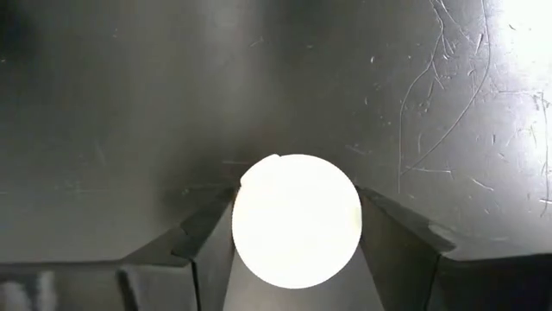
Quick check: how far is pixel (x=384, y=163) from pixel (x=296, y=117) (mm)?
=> About 57 millimeters, straight-line.
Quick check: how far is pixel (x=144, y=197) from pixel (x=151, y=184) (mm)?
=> About 8 millimeters, straight-line.
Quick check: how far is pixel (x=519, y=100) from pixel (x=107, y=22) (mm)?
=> About 244 millimeters, straight-line.
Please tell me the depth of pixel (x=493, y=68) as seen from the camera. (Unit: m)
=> Depth: 0.171 meters.
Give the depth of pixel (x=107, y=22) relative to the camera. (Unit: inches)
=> That's 5.8 inches.
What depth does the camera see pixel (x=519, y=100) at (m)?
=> The depth is 0.172 meters.
